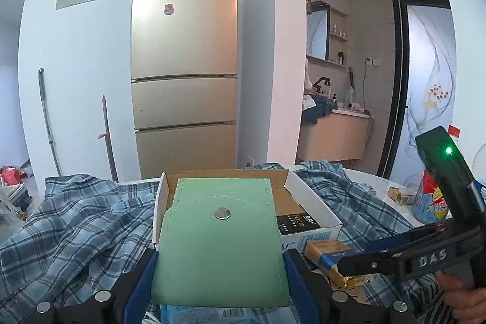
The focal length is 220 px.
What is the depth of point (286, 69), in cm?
114.5
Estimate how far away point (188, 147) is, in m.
1.115
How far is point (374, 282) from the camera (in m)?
0.219
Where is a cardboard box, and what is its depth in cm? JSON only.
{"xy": [294, 198], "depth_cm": 39.7}
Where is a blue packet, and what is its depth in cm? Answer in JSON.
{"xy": [184, 322], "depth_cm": 16.6}
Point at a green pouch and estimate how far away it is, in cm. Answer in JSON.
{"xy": [212, 262], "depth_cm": 11.0}
